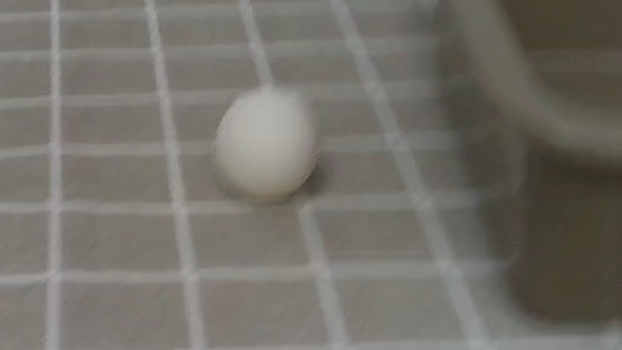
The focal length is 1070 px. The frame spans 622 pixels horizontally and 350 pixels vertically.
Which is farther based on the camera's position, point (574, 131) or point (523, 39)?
point (523, 39)

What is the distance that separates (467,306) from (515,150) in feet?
0.210

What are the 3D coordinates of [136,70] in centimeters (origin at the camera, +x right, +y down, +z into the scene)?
(-7.9, -4.8, 48.6)

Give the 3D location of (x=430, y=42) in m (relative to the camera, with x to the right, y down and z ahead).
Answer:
(0.057, -0.064, 0.531)

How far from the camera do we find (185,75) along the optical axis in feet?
1.595

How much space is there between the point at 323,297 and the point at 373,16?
21.2 cm

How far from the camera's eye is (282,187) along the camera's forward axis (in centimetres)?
41.3

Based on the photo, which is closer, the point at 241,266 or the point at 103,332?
the point at 103,332

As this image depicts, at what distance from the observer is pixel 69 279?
14.43 inches

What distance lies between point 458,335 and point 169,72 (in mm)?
193

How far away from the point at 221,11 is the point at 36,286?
220 mm

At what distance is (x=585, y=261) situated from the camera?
0.356m

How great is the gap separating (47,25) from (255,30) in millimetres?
101

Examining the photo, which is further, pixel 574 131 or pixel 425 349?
pixel 425 349

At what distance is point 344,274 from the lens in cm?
38.7

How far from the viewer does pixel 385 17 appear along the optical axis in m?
0.547

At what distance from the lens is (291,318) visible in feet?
1.199

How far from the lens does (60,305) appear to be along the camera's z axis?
0.356 m

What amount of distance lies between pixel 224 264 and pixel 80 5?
207 mm

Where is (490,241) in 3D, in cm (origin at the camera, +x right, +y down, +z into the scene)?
(6.6, 2.5, 41.3)

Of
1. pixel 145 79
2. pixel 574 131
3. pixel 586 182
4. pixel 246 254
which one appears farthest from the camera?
pixel 145 79

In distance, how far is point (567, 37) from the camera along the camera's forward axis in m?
0.509

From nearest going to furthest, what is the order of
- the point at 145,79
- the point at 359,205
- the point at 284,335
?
the point at 284,335 < the point at 359,205 < the point at 145,79
